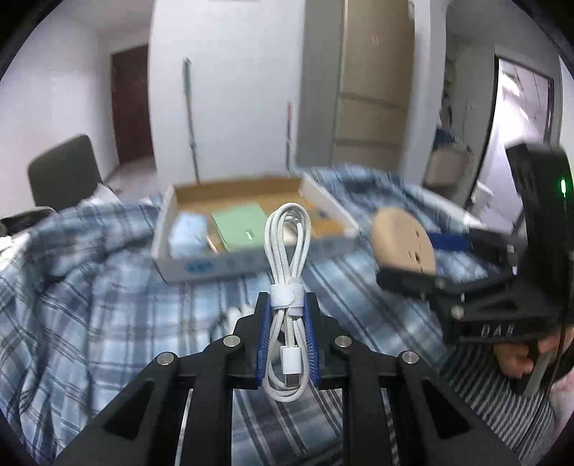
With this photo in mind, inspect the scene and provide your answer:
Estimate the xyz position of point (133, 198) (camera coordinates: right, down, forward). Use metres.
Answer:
(-1.721, -0.485, 2.003)

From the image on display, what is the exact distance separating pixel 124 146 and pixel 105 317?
13.471 ft

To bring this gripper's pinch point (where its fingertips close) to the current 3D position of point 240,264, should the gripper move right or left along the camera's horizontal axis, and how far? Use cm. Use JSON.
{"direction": "left", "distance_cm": 4.9}

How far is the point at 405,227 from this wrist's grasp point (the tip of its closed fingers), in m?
0.115

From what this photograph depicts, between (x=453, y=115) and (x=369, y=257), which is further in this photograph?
(x=453, y=115)

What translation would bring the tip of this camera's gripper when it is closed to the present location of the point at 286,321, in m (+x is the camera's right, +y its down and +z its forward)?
(0.000, 0.008, -0.017)

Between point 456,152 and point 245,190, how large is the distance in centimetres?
211.4

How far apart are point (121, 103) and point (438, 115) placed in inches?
168.61

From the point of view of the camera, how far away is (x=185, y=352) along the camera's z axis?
162 millimetres

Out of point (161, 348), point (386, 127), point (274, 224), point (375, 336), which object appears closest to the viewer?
point (274, 224)

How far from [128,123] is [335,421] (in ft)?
13.907

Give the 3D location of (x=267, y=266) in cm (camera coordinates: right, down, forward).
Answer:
(-2.2, 2.7, 24.4)

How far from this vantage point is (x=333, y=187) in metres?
0.427

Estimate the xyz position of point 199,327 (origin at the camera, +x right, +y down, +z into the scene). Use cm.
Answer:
(-8.3, 8.0, 18.6)

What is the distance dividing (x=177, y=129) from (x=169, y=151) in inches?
5.60

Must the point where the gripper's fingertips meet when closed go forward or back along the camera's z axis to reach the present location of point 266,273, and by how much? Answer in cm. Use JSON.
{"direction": "forward", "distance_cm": 11.5}

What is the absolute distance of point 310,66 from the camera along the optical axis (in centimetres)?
99.8

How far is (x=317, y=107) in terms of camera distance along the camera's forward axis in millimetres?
1069

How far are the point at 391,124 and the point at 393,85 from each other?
240 millimetres

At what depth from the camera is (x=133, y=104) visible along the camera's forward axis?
7.976ft

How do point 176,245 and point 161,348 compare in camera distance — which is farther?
point 176,245

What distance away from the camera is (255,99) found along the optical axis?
115.2cm

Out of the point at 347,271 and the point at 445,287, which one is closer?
the point at 445,287

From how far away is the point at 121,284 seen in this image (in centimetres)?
20.6

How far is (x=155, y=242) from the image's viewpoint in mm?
210

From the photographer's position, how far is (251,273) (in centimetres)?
24.5

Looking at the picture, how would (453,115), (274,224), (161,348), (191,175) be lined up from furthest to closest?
(453,115)
(191,175)
(161,348)
(274,224)
